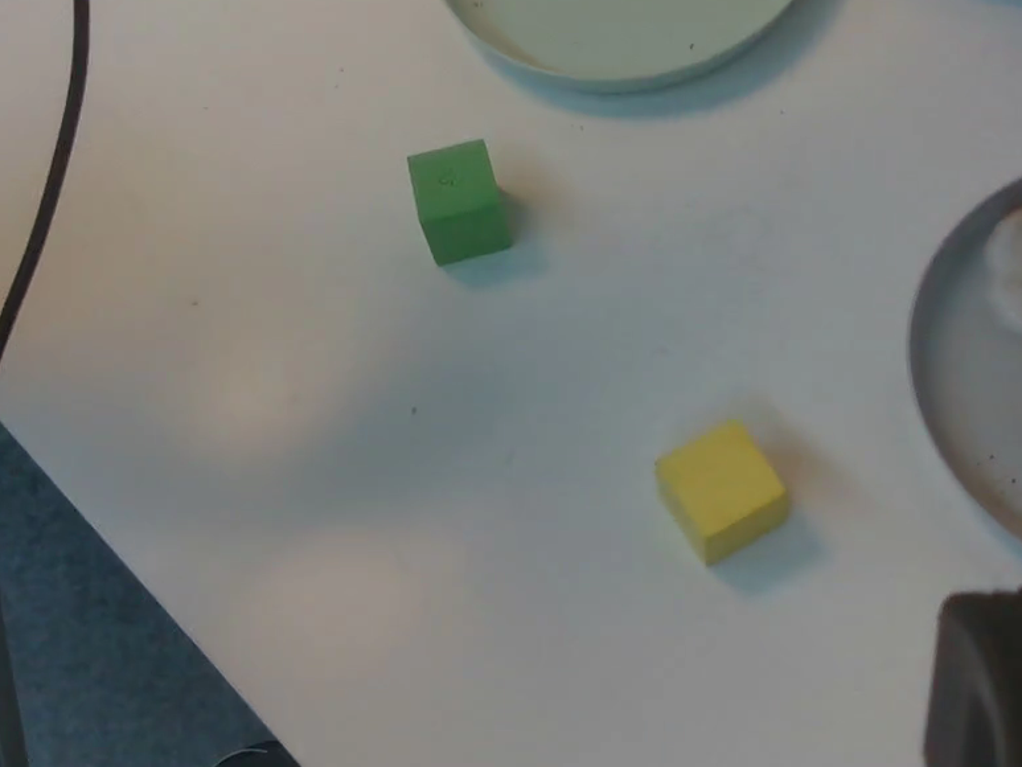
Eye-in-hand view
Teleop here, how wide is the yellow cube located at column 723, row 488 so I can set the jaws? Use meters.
That'd be about 0.039 m.
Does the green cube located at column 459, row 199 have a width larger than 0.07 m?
No
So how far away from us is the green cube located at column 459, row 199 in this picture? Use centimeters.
The depth is 49.1 cm.
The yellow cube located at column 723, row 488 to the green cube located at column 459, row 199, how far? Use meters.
Straight line: 0.164 m.
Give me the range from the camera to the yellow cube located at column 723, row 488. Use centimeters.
Estimated at 42.6 cm.
